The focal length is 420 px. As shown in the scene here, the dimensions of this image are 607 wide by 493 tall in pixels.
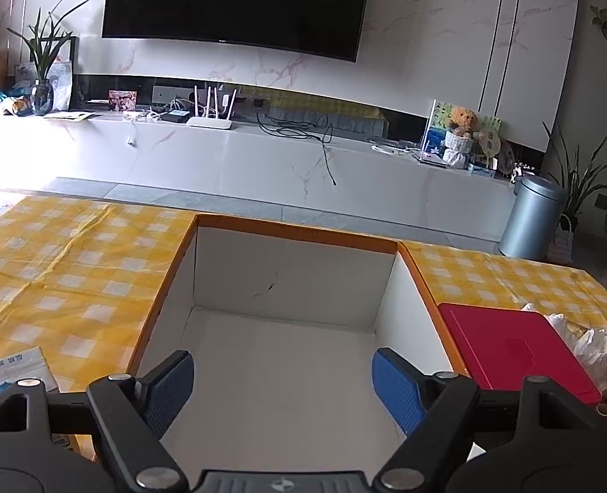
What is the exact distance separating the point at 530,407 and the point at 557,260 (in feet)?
6.833

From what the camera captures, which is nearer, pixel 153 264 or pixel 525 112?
pixel 153 264

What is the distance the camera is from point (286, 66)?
178.6cm

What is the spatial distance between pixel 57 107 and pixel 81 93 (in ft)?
0.471

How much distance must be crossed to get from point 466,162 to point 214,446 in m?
1.874

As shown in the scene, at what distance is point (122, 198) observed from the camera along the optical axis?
1.619 meters

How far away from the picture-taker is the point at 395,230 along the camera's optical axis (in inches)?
70.89

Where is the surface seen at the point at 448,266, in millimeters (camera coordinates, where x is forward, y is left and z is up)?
(633, -230, -31)

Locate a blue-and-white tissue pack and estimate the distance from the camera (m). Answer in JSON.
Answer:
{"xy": [1, 377], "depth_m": 0.178}

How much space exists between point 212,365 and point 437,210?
1653 mm

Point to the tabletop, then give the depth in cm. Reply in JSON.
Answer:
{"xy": [46, 276], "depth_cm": 43.0}

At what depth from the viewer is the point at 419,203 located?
71.77 inches

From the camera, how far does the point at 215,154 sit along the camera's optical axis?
1.709 meters

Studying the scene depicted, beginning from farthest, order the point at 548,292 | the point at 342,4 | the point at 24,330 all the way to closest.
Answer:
the point at 342,4 > the point at 548,292 > the point at 24,330

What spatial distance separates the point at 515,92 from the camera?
5.964 ft

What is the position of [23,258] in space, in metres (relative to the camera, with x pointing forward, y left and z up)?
(0.451, 0.360, -0.013)

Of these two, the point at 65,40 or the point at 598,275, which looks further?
the point at 598,275

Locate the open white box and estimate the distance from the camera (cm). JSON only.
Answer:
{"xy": [292, 288], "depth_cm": 41.9}

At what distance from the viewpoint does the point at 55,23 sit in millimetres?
1572

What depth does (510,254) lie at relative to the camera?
5.786 feet
